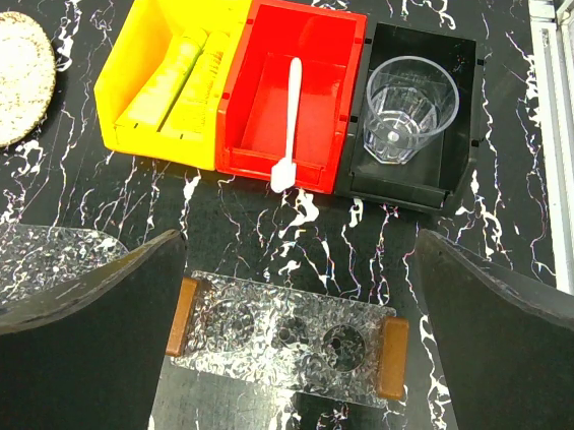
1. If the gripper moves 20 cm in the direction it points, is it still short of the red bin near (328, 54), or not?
yep
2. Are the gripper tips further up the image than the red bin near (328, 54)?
Nope.
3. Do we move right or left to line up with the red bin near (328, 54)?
Easy: right.
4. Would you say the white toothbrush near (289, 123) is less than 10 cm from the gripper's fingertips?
nope
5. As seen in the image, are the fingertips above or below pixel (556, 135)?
The fingertips appear below pixel (556, 135) in the image.
